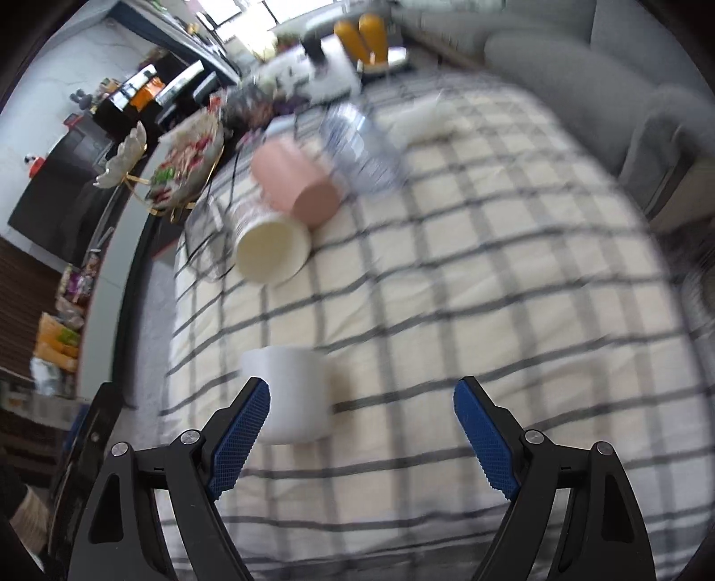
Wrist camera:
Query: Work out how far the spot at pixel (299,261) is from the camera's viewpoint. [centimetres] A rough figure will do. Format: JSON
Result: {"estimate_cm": 26}
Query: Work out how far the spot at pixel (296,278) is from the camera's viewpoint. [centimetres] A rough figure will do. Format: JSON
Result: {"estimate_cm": 27}
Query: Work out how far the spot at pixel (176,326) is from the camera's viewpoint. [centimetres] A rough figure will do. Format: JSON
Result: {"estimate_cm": 32}
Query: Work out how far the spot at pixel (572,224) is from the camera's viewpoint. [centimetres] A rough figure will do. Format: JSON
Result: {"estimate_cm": 19}
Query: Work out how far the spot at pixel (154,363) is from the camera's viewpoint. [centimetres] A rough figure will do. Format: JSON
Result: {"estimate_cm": 108}
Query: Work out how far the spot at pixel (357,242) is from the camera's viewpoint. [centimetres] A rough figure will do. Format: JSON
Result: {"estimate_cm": 26}
